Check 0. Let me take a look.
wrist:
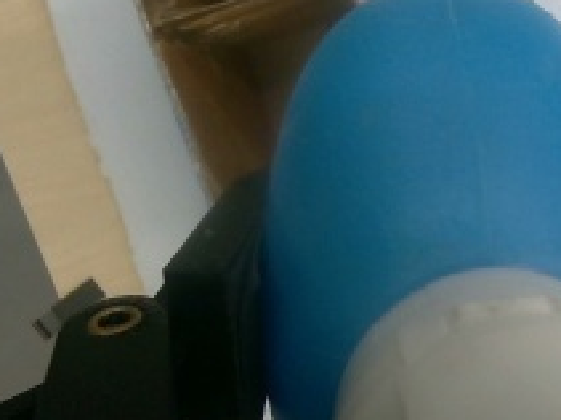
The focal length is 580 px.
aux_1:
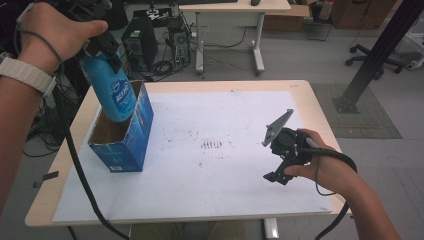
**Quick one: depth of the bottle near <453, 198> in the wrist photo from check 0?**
Roughly 7.1 cm.

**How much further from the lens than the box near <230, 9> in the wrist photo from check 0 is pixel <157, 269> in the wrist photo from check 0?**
19.7 cm more distance.

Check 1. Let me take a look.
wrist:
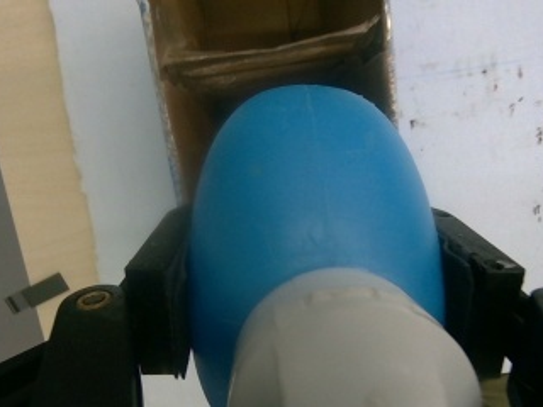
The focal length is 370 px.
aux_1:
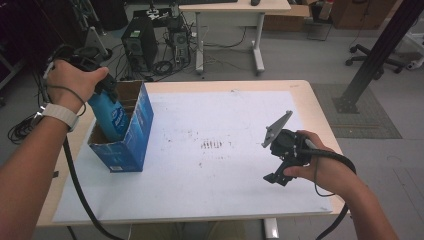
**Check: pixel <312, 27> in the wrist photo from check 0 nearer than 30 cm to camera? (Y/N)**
N.

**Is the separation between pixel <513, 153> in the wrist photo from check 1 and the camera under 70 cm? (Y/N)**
Y.

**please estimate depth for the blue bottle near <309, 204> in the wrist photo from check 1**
I'd say 7.4 cm.

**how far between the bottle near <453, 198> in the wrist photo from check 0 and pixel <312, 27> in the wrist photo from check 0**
They're about 36.0 cm apart.

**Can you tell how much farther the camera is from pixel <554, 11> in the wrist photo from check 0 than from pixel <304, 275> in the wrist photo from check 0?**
About 31.9 cm further away.

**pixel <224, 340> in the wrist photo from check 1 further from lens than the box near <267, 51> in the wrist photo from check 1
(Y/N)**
N.

